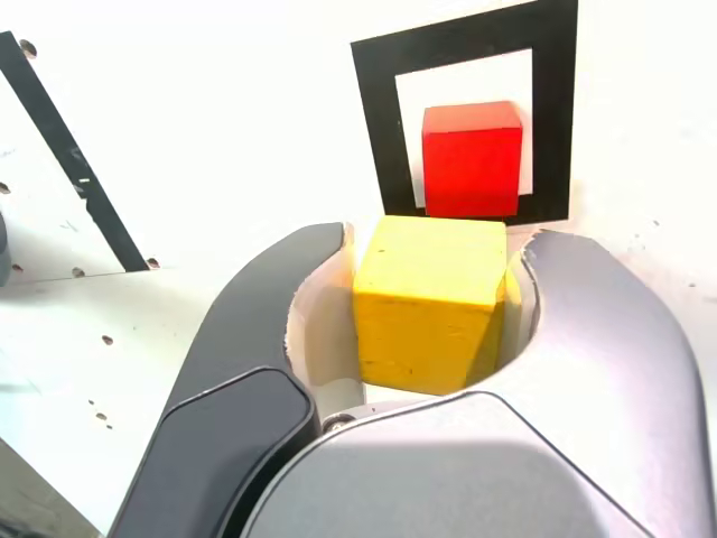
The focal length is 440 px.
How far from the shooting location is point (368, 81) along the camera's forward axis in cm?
21.0

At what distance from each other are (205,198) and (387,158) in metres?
0.11

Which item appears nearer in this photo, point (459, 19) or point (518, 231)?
point (459, 19)

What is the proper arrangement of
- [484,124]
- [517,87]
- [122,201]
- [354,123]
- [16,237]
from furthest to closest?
[16,237]
[122,201]
[354,123]
[517,87]
[484,124]

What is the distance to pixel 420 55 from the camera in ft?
0.66

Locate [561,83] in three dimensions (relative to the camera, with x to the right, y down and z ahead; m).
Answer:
(0.094, -0.085, 0.197)

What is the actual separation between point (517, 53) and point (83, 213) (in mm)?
272

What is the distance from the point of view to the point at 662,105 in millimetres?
196

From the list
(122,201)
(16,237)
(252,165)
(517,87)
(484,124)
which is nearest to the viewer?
(484,124)

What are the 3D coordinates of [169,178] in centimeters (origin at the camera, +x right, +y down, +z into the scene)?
(-11.0, -5.4, 25.8)

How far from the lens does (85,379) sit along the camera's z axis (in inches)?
15.34

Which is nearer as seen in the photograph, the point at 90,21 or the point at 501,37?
the point at 501,37

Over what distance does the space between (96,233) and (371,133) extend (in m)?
0.20

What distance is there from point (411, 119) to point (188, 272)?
18.0cm

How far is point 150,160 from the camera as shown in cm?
25.3

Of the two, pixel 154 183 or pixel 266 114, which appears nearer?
pixel 266 114

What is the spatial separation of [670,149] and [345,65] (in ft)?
0.52

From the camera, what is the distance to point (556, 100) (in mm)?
201

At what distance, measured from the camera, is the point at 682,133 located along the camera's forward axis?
0.659ft

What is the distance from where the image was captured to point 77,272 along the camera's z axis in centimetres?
31.5

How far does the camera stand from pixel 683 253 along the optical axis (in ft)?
0.77

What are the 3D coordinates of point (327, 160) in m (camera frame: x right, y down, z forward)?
(-0.015, -0.059, 0.236)

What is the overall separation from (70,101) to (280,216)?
13.1 centimetres
